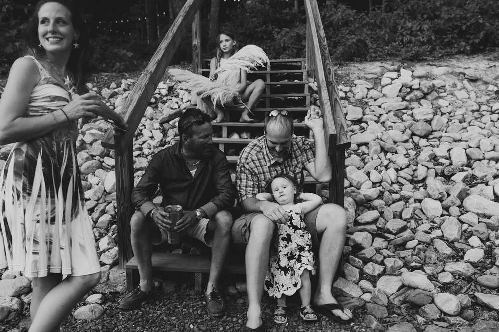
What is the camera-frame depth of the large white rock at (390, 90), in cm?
603.1
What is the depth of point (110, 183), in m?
4.348
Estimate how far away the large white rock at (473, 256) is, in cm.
331.2
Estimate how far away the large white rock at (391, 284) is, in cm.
307.8
